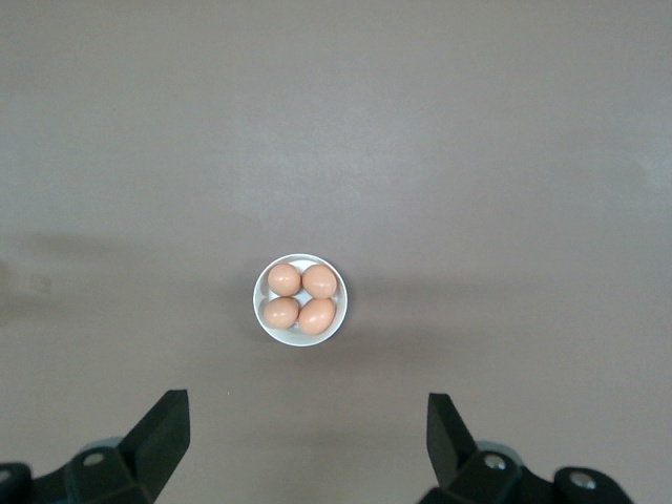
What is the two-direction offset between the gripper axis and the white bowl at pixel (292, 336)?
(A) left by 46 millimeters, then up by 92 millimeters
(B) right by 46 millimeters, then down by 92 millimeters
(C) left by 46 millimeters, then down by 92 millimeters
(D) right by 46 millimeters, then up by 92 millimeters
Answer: (C)
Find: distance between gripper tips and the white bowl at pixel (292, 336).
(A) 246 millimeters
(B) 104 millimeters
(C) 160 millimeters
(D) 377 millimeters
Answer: (D)
